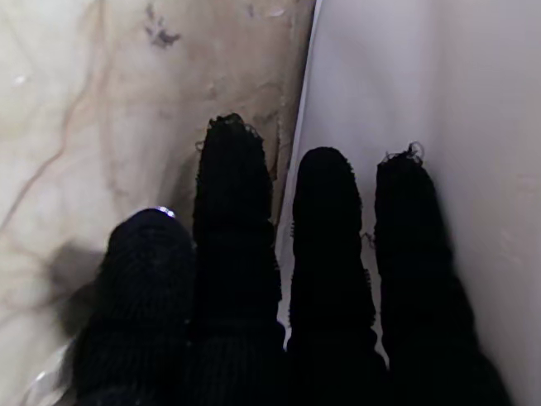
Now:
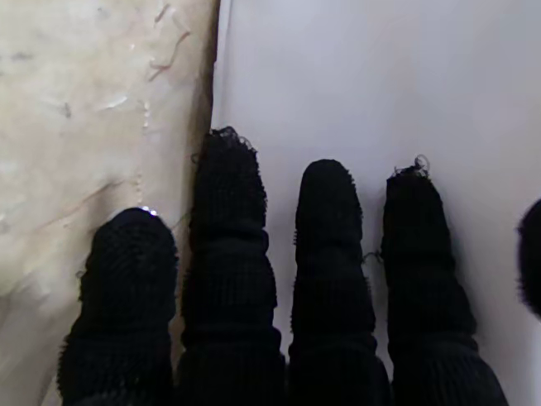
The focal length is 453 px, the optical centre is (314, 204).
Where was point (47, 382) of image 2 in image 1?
hidden
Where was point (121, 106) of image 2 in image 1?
[279, 17]
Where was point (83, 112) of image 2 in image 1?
[259, 15]
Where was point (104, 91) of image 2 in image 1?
[271, 1]
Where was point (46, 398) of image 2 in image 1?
hidden
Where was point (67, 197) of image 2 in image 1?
[245, 83]
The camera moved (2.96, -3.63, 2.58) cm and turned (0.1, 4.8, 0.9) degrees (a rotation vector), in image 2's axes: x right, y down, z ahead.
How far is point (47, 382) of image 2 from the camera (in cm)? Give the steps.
Match in image 1: hidden, so can't triangulate
Depth: about 12.2 cm
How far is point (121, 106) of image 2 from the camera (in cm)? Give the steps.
Match in image 1: (279, 17)
Lens distortion: small
Without the rotation = (279, 17) rotated by (-0.1, -4.8, -0.9) degrees = (238, 17)
Shift in x = 238 - 121 = 117 px
Pixels from centre = 238 - 314 = -76 px
Depth = (focal length * move right - pixels from centre * move ahead) / shift = (453 * 2.96 - (-76) * 2.58) / 117 = (1340.88 - (-196.08)) / 117 = 1536.96 / 117 = 13.1 cm
